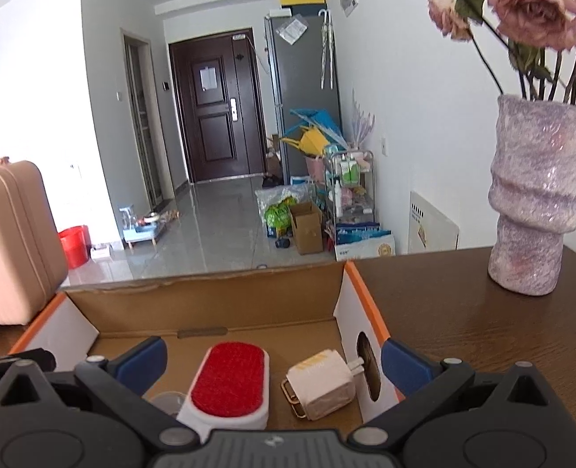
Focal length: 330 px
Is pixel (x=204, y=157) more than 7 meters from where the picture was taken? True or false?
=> False
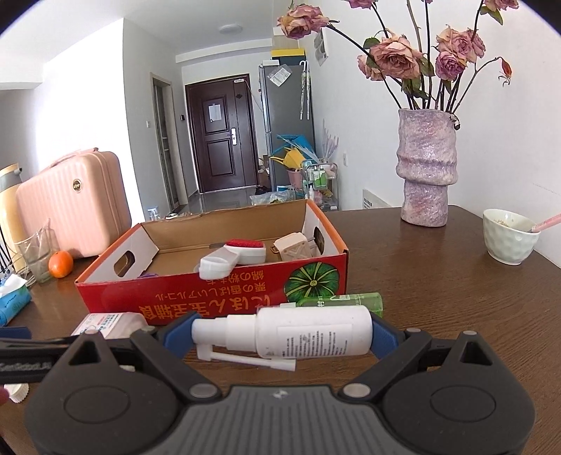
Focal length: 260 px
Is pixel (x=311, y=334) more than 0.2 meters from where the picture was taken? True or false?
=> False
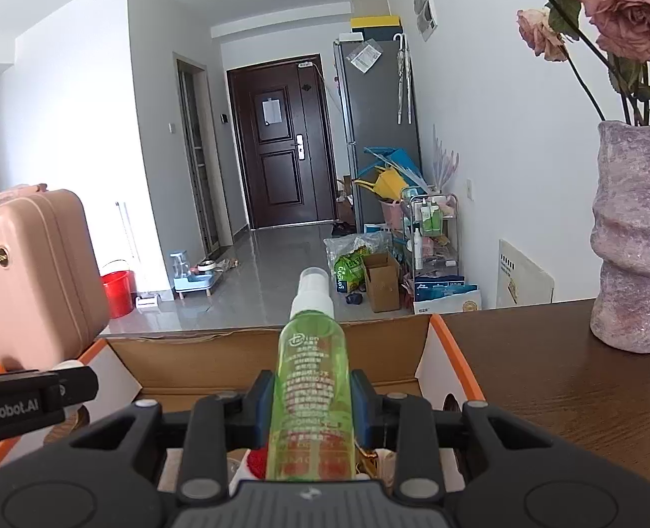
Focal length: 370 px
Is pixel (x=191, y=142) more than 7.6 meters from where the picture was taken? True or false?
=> False
